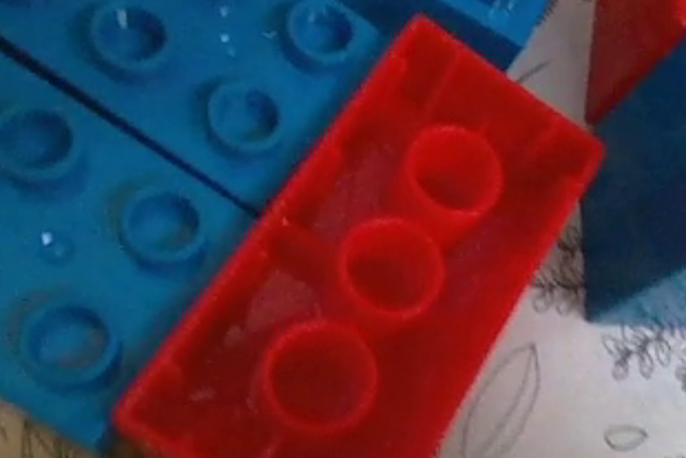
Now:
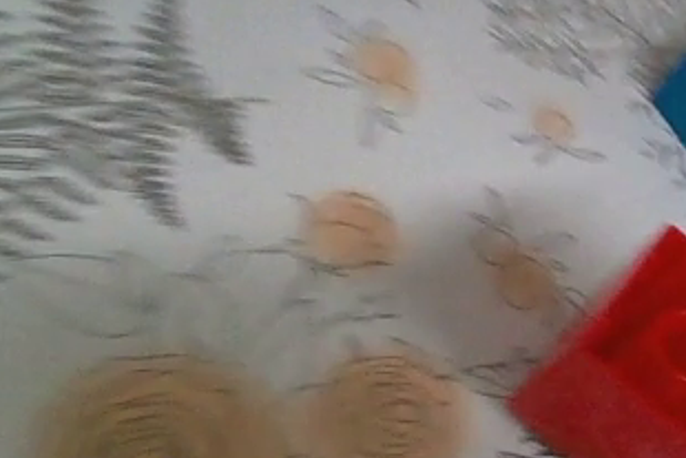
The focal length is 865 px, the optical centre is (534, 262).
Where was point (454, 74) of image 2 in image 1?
out of view
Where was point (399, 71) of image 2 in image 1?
out of view
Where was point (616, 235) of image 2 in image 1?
out of view
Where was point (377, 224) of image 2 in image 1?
out of view
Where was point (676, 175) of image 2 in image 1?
out of view
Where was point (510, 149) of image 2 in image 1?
out of view
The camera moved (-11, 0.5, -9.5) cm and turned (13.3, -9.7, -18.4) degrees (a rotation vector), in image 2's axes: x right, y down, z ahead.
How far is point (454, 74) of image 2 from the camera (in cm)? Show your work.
In image 1: out of view, so can't triangulate
Depth ≈ 20.3 cm
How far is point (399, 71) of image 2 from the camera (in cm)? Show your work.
In image 1: out of view, so can't triangulate
Depth ≈ 19.8 cm
